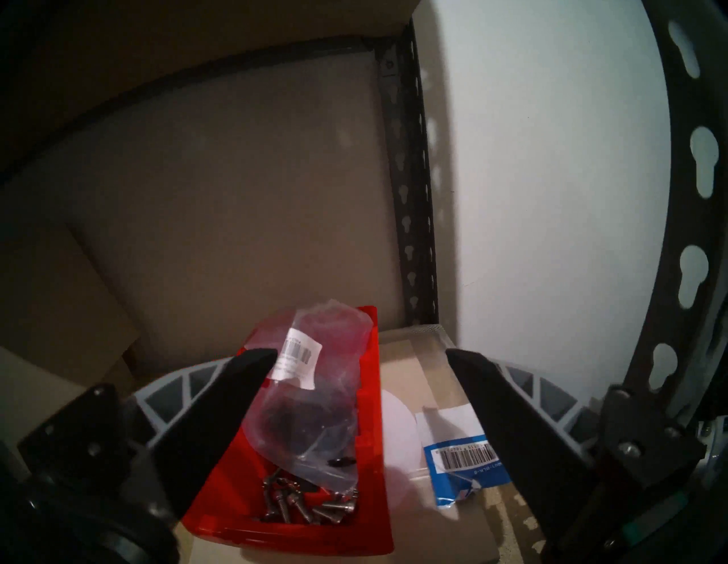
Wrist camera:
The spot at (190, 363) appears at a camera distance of 15.8 inches.
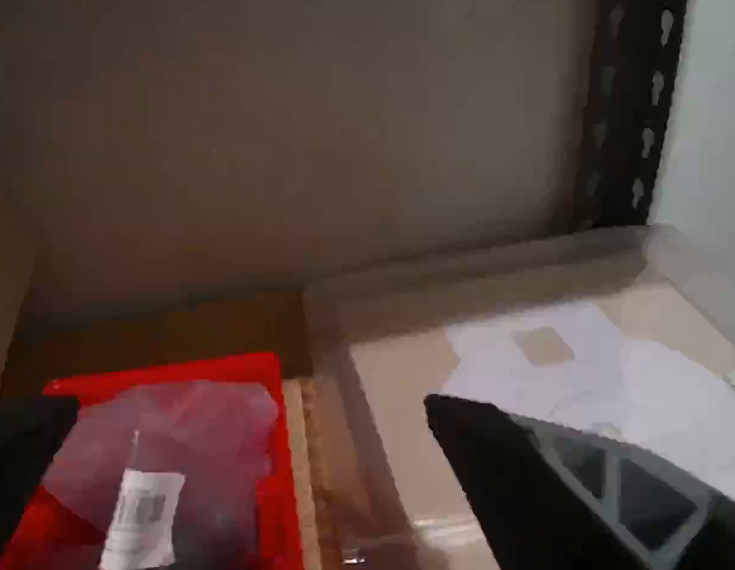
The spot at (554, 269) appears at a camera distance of 13.6 inches.
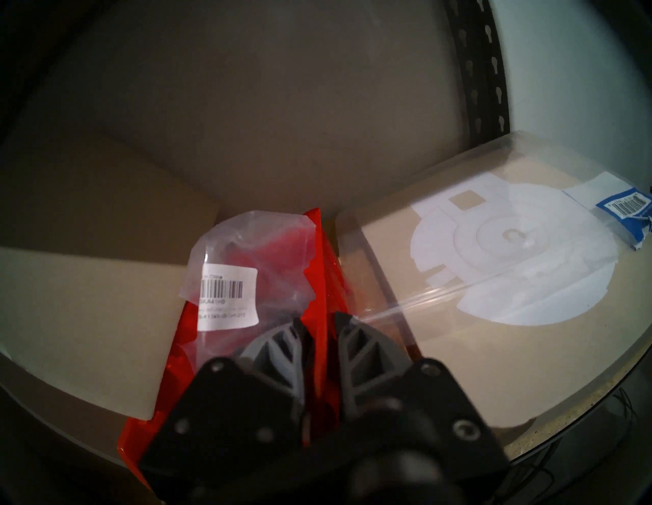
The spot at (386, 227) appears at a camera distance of 8.3 inches.
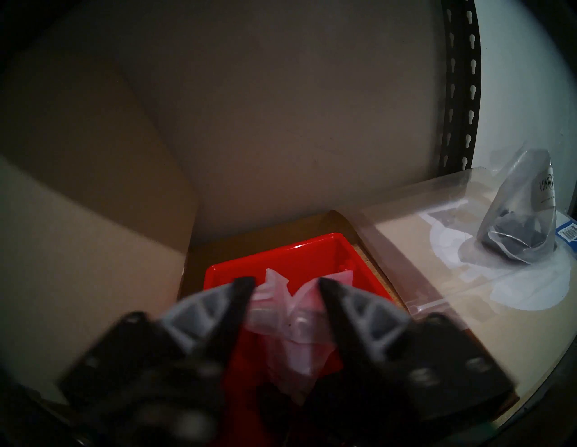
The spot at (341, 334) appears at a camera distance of 3.3 inches.
